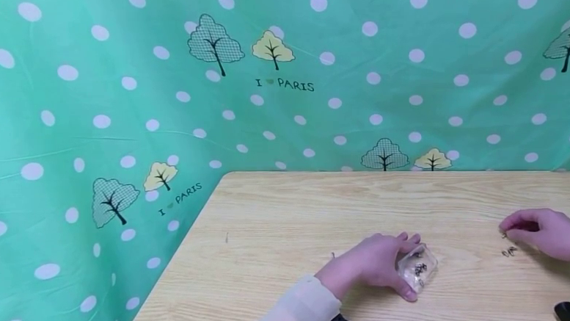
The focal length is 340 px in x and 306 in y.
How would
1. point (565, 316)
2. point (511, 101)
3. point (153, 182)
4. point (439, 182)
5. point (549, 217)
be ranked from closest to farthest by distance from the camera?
1. point (565, 316)
2. point (549, 217)
3. point (511, 101)
4. point (439, 182)
5. point (153, 182)

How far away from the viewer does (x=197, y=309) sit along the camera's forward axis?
602 millimetres

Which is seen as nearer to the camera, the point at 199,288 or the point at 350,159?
the point at 199,288

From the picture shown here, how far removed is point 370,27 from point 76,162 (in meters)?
0.54

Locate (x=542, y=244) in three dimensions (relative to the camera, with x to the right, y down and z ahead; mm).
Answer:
(397, 147, 483)

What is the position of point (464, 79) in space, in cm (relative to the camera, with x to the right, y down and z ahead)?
(31.7, -15.8, 55.3)

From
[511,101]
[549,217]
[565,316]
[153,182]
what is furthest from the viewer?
[153,182]

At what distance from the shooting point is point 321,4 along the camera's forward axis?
1.691 ft

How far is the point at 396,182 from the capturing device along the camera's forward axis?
0.72 metres

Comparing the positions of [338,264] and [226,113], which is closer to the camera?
[338,264]

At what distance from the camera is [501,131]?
621mm

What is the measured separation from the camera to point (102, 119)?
0.66 meters

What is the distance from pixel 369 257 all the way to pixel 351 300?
0.10 m

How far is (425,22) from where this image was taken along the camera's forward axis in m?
0.50

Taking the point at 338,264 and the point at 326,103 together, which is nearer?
the point at 338,264

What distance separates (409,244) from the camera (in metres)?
0.55

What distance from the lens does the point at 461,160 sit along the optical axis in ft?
2.27

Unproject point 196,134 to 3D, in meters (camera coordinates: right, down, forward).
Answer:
(-0.191, -0.065, 0.798)

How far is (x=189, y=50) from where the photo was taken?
0.65 m

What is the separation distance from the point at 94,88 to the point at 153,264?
422mm

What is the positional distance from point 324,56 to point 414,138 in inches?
10.72

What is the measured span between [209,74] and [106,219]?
1.150 ft

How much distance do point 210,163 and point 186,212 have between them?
0.14 metres
